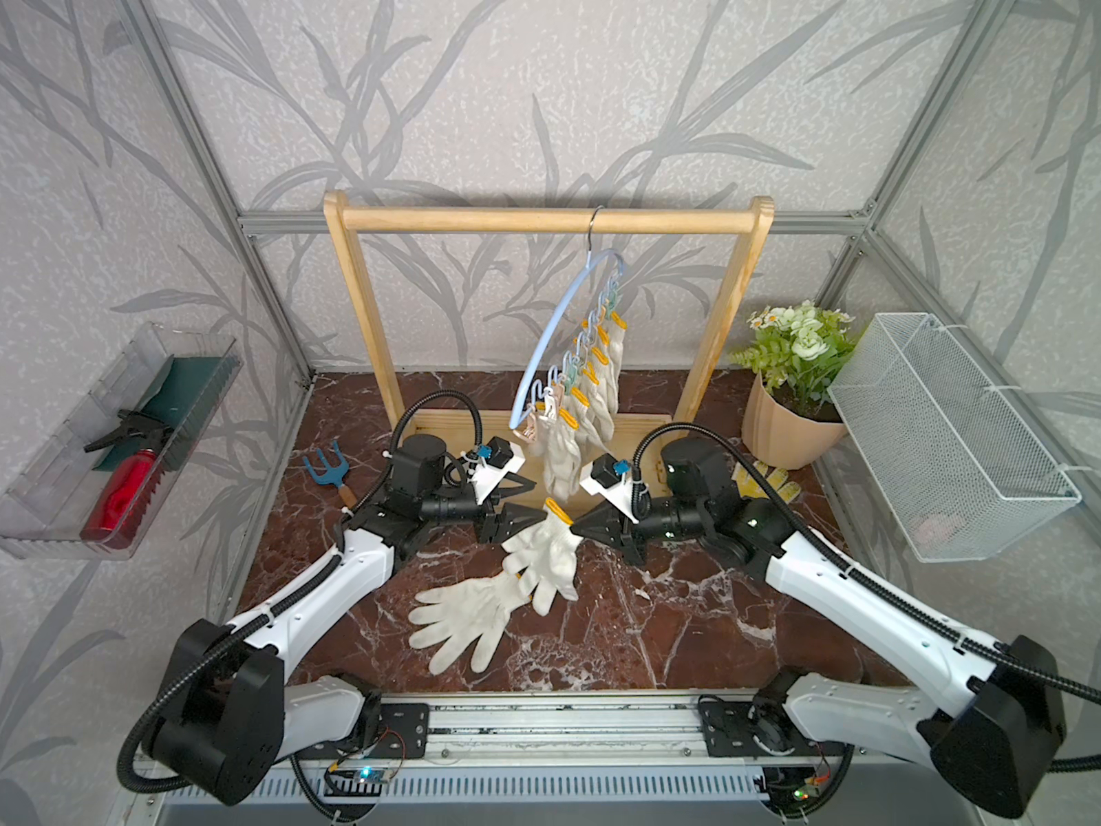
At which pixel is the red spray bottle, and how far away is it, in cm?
(120, 511), 57.4 cm
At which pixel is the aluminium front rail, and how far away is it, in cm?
(543, 732), 76.4 cm
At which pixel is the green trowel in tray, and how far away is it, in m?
(183, 377), 0.786 m
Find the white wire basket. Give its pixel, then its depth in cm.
(953, 462), 64.8 cm
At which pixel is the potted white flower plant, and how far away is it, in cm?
(790, 419), 90.9 cm
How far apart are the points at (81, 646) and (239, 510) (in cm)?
36.9
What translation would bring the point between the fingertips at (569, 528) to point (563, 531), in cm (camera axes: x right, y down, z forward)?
-0.7, 0.6, 0.9
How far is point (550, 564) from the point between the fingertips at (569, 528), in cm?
7.5
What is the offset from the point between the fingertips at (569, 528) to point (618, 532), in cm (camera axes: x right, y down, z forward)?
5.9, -0.7, -5.3
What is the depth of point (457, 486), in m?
0.702
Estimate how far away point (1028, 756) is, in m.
0.396
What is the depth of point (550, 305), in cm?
113.8
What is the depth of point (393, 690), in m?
0.793
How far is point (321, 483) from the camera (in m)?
1.025
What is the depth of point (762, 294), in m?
1.121
